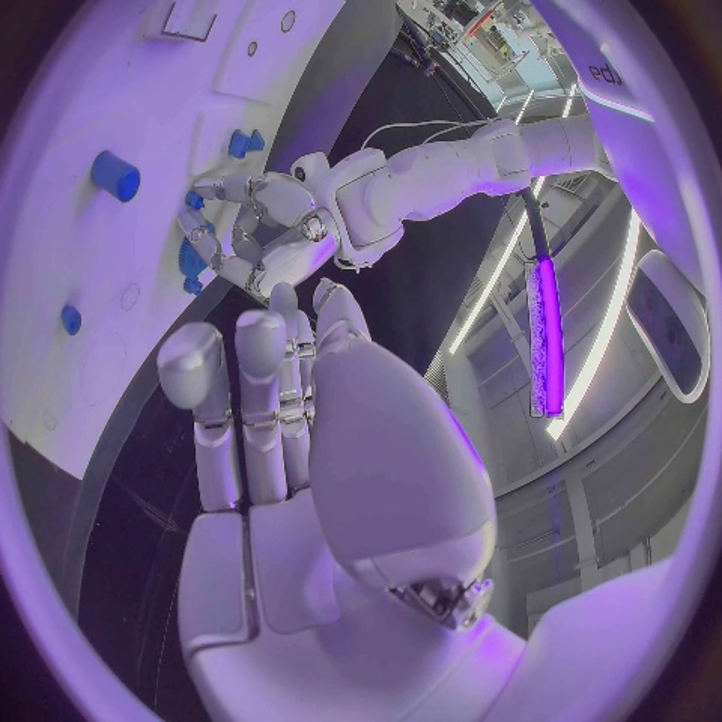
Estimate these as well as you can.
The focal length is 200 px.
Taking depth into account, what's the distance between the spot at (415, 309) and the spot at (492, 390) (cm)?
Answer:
I'd say 193.3 centimetres.
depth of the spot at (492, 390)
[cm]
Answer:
Looks like 219.4 centimetres.
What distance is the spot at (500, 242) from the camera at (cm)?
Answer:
About 265.9 centimetres.
